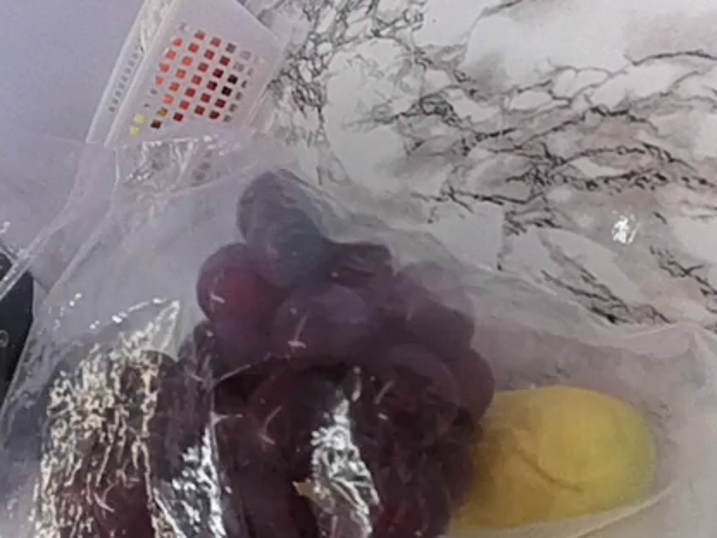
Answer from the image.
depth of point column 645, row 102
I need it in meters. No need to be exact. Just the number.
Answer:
0.17
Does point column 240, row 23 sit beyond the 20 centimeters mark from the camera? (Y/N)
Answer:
Y
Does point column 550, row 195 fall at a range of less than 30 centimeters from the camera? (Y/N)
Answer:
Y
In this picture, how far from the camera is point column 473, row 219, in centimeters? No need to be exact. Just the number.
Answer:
22
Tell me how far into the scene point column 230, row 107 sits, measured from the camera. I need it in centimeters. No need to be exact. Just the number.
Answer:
44
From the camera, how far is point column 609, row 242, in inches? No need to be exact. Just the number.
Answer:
7
